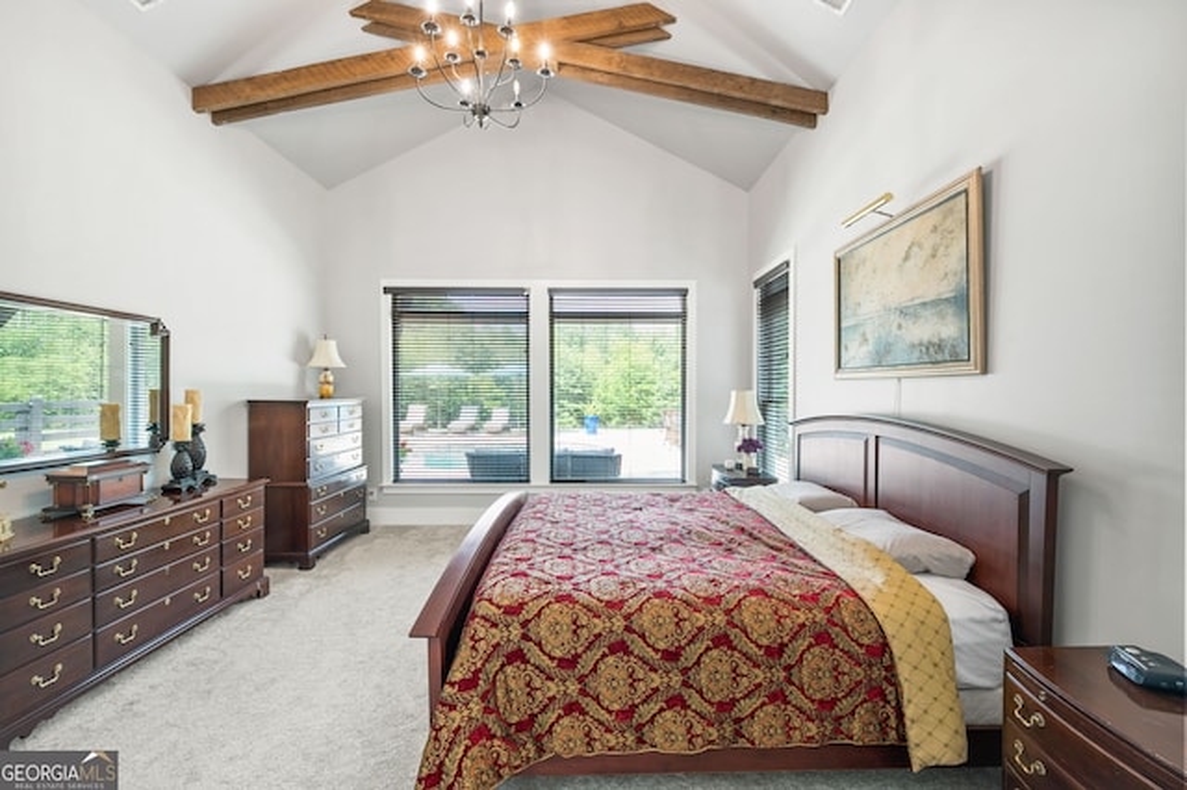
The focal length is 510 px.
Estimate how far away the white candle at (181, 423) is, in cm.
297.9
